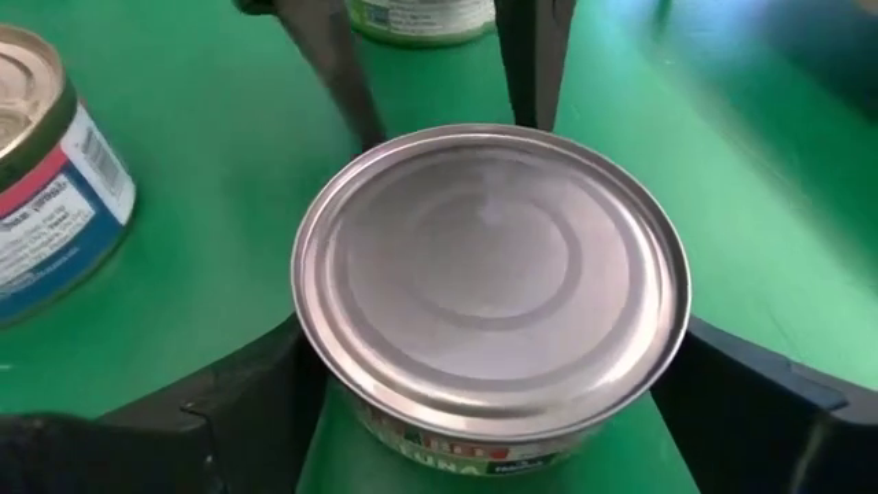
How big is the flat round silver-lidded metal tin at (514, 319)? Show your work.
Physical size ≈ 7.5 cm
Edges: (383, 144), (596, 428)
Size in pixels = sqrt((596 - 383)^2 + (428 - 144)^2) = 355 px
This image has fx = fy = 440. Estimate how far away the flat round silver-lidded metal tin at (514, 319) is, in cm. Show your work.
Distance from the camera = focal length * physical size / size in pixels = 440 * 7.5 / 355 = 9.3 cm
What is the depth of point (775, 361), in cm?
7.3
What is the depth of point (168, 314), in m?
0.124
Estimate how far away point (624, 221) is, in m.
0.096
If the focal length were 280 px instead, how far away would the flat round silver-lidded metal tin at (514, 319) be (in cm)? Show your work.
Distance from the camera = focal length * physical size / size in pixels = 280 * 7.5 / 355 = 5.9 cm
